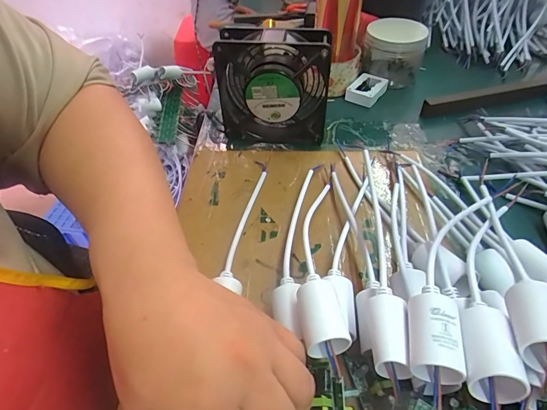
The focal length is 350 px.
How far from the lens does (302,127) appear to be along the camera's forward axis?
0.410m

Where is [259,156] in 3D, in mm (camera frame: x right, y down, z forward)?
(-16, -56, 409)

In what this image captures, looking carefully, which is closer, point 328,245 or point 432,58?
point 328,245

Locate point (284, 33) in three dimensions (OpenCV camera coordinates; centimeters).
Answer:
(1.1, -17.5, 35.7)

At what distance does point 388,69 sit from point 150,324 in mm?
500

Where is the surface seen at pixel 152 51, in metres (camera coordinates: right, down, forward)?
(-0.656, -0.835, 1.895)

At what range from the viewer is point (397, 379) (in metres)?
0.215

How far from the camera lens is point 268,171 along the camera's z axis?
391 mm

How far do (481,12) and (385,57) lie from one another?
0.157 m

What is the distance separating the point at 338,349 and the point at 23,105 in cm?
27.7

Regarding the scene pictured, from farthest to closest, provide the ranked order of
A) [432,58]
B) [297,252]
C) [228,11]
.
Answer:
1. [228,11]
2. [432,58]
3. [297,252]

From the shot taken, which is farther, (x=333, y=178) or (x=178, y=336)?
(x=333, y=178)

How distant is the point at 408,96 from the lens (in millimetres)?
492

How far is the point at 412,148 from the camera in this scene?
0.408 m

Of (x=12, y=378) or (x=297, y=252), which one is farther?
(x=297, y=252)

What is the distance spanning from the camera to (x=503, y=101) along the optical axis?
0.447m

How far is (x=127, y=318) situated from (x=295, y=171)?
0.246 meters

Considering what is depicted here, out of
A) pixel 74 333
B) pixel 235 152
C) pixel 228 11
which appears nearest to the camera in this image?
pixel 74 333

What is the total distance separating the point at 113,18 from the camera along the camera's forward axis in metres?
1.685

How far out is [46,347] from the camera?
21.3 centimetres

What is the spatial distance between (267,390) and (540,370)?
14.2cm

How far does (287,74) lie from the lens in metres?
0.374

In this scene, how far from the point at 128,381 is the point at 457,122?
44.5 cm
